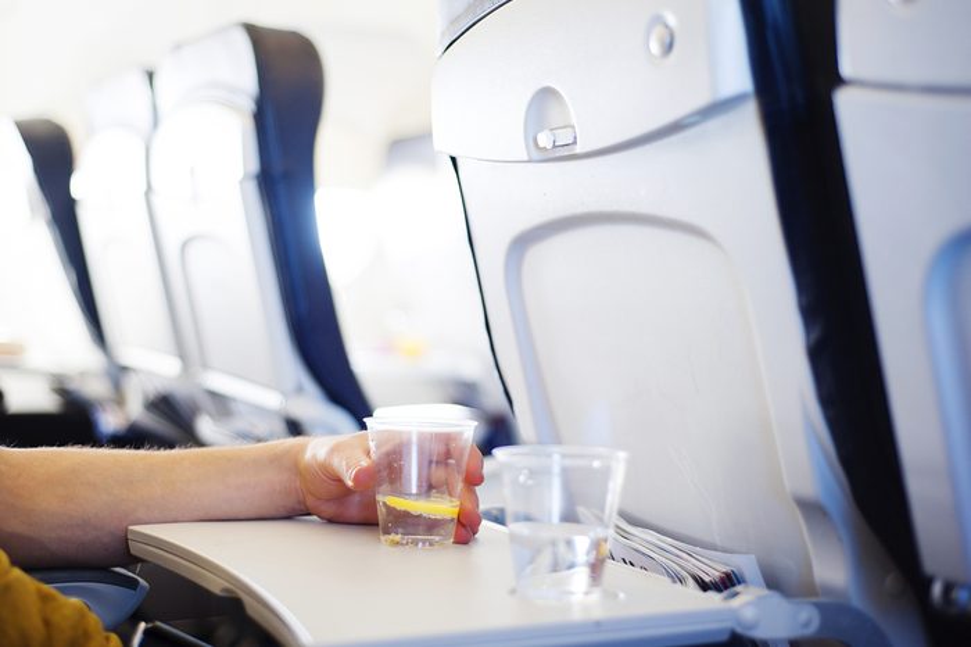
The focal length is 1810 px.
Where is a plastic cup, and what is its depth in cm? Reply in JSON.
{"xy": [559, 515], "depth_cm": 109.4}
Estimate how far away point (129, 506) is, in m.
1.32
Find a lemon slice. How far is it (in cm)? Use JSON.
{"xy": [425, 507], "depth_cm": 121.4}
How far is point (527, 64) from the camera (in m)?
1.24
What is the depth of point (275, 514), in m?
1.34
